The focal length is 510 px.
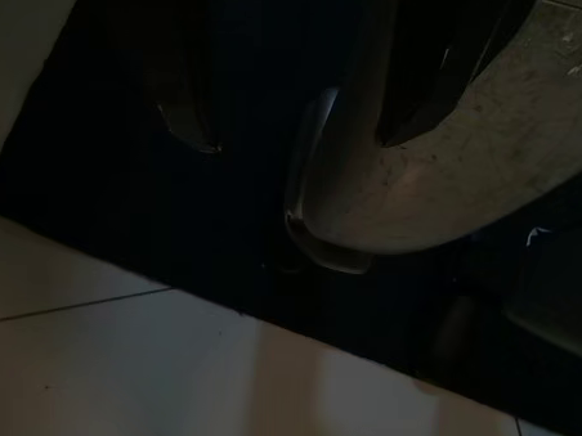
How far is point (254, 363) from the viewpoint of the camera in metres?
0.582

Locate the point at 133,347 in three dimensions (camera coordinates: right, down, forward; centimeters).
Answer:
(-17.9, 14.8, 57.0)

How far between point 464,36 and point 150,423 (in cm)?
57.8

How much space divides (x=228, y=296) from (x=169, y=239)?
9.9 cm

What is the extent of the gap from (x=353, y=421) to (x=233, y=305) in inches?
7.32

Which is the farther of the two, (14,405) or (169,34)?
(14,405)

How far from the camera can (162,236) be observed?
610 millimetres

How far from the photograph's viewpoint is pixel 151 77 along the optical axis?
0.079 m

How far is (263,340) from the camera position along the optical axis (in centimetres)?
58.7

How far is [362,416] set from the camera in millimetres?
580

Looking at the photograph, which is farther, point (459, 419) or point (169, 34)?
point (459, 419)

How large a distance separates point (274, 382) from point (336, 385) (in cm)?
7.0

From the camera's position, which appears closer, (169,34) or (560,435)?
(169,34)

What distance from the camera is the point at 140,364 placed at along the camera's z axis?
0.568 m

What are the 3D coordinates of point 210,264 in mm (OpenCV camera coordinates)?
(-98, 56, 614)

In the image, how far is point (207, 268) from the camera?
61.3 centimetres

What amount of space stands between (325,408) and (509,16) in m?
0.564

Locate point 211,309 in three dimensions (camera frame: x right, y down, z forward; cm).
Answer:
(-9.1, 10.5, 58.3)

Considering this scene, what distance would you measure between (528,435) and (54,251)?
59.4 centimetres

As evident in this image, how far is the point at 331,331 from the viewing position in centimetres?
61.4

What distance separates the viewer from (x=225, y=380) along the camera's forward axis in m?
0.572
